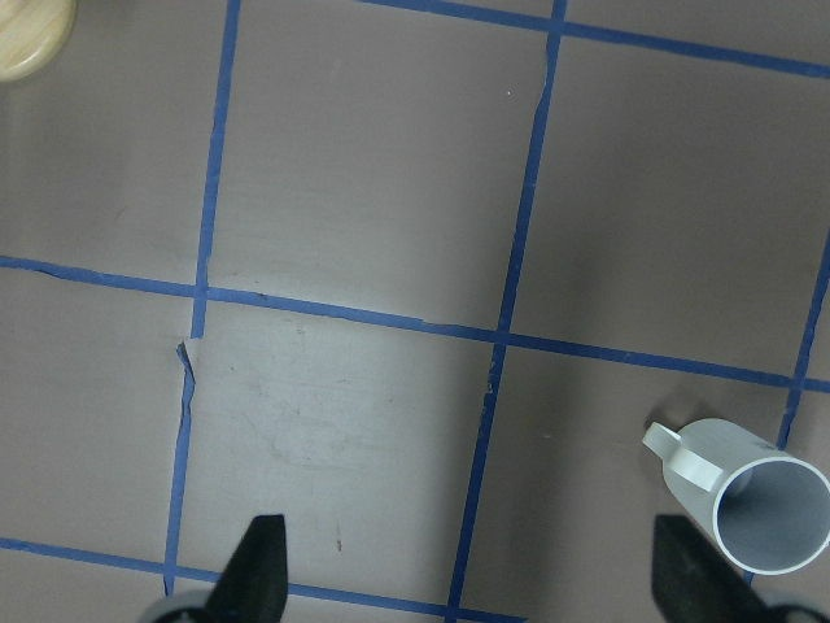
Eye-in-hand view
How far must the fingertips go to be at the cup at [756, 499]?
Right now, the cup at [756, 499] is 40.5 centimeters from the gripper tips.
